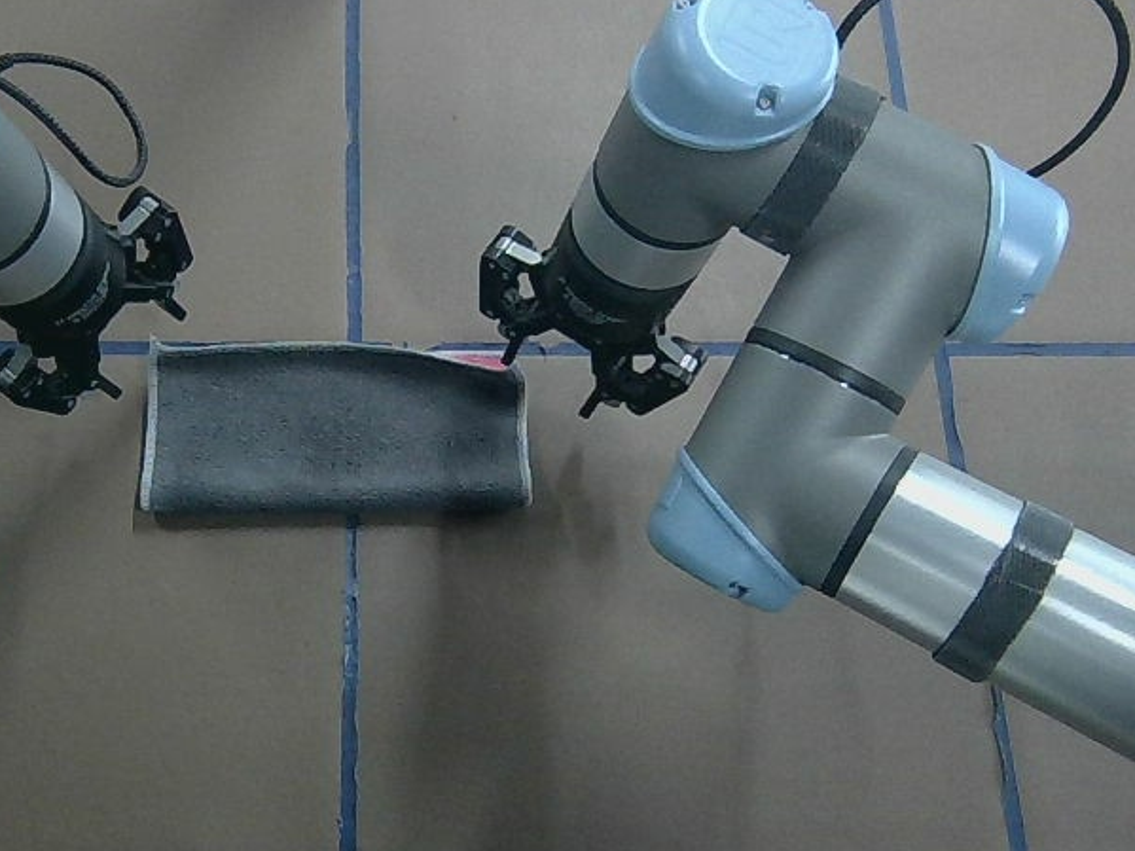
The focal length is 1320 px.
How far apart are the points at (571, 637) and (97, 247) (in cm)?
37.2
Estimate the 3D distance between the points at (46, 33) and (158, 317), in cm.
25.7
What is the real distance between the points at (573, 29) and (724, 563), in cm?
55.9
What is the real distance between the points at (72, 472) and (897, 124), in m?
0.54
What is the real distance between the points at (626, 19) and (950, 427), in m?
0.39
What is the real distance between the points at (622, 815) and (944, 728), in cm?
20.8
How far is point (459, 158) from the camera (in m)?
0.96
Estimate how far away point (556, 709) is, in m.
0.81
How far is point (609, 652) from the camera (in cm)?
82.4
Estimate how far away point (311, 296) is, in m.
0.91
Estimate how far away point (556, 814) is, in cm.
79.0
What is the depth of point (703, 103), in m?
0.54
